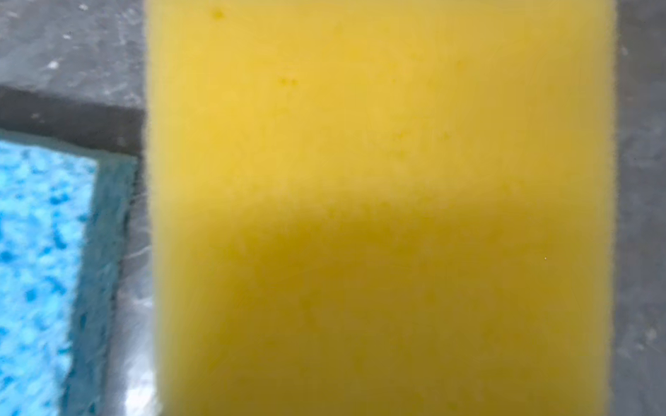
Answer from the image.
What distance is the surface at (10, 280) from the camera at (mm)? Answer in a sentence. -> The surface at (10, 280) lies at roughly 107 mm from the camera.
What is the Euclidean distance between the surface at (27, 327) and the surface at (42, 165) (mm)? Answer in a sentence. -> The direct distance between the surface at (27, 327) and the surface at (42, 165) works out to 31 mm.
How far away does the surface at (656, 39) sit from the point where this was shot (mm)? Answer in a sentence. -> By my estimate, the surface at (656, 39) is 95 mm from the camera.
How far off is the surface at (27, 327) from whoever took this picture (mm)? Answer in a sentence. -> The surface at (27, 327) appears at a camera distance of 108 mm.
how far away is the surface at (42, 165) from the camera in this shot
In mm, please. Answer in a sentence. -> Seen from the camera, the surface at (42, 165) lies at a depth of 102 mm.
